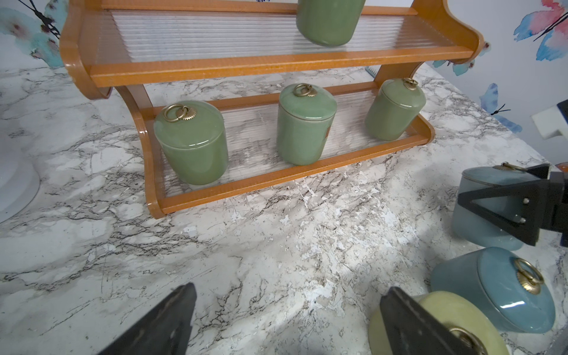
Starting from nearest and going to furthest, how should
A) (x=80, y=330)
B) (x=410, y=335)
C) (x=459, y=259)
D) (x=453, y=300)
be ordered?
(x=410, y=335) < (x=453, y=300) < (x=80, y=330) < (x=459, y=259)

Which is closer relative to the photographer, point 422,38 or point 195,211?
point 195,211

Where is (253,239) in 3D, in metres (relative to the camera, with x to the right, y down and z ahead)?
(-0.045, 0.074, 0.267)

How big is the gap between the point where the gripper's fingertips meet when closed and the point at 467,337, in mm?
161

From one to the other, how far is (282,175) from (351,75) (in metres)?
0.38

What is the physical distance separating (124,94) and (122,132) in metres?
0.13

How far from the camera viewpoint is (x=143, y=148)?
0.852 feet

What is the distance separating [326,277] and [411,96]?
29.0 centimetres

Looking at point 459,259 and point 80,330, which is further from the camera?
point 459,259

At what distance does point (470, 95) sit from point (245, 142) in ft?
2.27

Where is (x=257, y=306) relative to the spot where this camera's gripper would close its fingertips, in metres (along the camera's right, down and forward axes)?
(-0.034, 0.085, 0.133)

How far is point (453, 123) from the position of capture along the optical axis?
1.548 feet

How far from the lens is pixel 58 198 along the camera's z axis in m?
0.26

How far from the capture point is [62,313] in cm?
20.1

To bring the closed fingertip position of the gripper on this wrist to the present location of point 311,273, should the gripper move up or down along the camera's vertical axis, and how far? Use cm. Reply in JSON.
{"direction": "down", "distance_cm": 6.1}

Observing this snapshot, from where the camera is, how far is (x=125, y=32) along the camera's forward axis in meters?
0.20

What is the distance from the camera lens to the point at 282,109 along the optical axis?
26.1 centimetres

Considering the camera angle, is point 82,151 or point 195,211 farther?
point 82,151

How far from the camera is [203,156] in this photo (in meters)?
0.23

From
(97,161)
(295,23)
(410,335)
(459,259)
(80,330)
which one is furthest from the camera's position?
(97,161)

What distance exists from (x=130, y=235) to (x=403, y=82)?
0.45 metres

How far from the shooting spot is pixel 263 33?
24.1 cm

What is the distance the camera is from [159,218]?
0.25 metres

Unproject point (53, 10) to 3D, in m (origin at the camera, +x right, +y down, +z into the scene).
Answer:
(-0.388, -0.265, 0.332)

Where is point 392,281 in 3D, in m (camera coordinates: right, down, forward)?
(0.140, 0.125, 0.265)

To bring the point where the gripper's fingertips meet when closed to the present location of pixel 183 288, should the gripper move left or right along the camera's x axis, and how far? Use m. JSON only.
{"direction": "left", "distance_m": 0.045}

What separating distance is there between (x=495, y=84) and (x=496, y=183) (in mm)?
515
